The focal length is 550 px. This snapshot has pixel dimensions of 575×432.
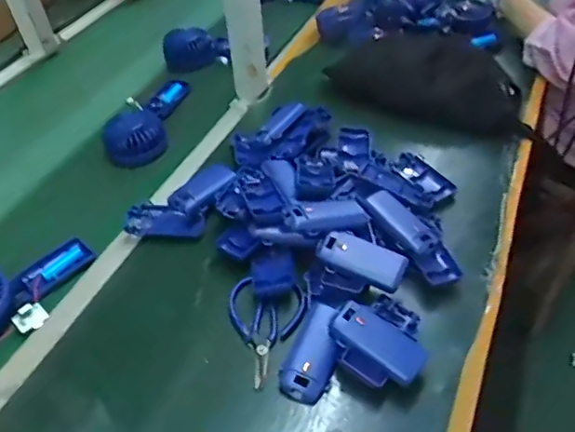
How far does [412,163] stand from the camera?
0.741 meters

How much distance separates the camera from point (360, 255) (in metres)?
0.584

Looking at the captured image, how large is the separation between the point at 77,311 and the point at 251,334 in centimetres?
19.9

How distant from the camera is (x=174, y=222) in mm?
650

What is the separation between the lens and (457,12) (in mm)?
1043

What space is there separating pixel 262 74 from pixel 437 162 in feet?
0.954

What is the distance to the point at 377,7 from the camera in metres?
0.929

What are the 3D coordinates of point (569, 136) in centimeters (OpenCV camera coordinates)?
(50.4, -14.2, 98.7)

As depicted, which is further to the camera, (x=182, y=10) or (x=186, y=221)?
(x=182, y=10)

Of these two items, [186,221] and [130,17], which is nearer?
[186,221]

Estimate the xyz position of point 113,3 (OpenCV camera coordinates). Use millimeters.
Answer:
(-335, -411, 1068)

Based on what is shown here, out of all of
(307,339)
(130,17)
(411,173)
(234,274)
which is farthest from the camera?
(130,17)

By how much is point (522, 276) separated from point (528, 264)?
34 mm

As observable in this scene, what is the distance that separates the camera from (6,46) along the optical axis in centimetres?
98.7

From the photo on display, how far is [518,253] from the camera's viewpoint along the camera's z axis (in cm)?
130.8

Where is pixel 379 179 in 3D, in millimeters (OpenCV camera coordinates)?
(114, -46, 685)

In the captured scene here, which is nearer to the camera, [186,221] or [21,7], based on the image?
[186,221]

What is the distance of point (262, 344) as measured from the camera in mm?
556

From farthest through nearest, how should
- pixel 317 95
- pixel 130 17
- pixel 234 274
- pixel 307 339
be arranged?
pixel 130 17 → pixel 317 95 → pixel 234 274 → pixel 307 339

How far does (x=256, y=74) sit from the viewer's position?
2.710 feet

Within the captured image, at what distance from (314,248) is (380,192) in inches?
4.36

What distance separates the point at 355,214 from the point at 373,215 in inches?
0.98

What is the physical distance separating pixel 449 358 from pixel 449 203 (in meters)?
0.221
